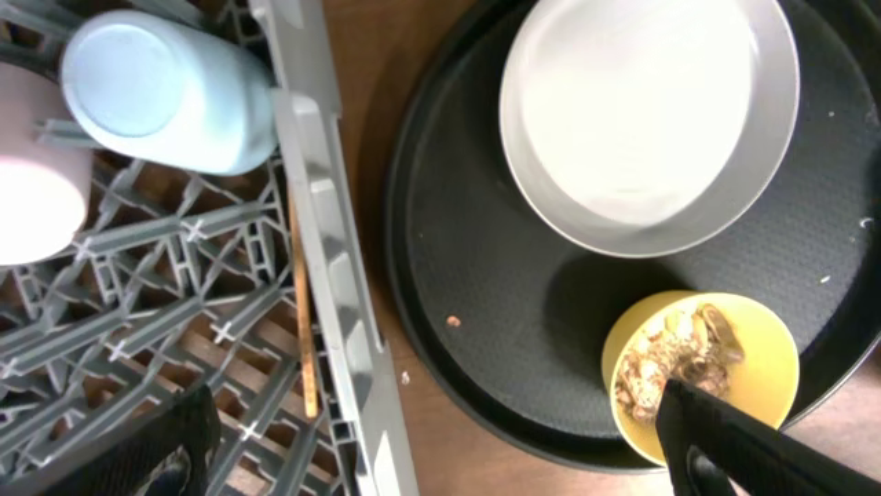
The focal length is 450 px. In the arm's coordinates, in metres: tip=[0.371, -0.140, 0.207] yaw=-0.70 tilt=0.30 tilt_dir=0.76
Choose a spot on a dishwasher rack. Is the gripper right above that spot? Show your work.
Dishwasher rack: at (331, 248)
Spot straight below the gripper: (429, 250)
Error right in the picture: about -0.050 m
Error up in the picture: about 0.013 m
Picture right, in the arm's axes = (cos(yaw), sin(yaw)) = (cos(-0.70), sin(-0.70)) = (0.765, -0.644)
Picture up, in the arm's axes = (-sin(yaw), cos(yaw)) = (0.644, 0.765)
Move = error right * picture right + error up * picture up = -0.050 * (0.765, -0.644) + 0.013 * (0.644, 0.765) = (-0.030, 0.042) m
Goal = tip + move = (0.371, -0.140) + (-0.030, 0.042) = (0.341, -0.098) m
Distance to move = sqrt((-0.030)^2 + 0.042^2) = 0.052 m
Lined up (within 0.02 m)? 0.052 >= 0.02, so no
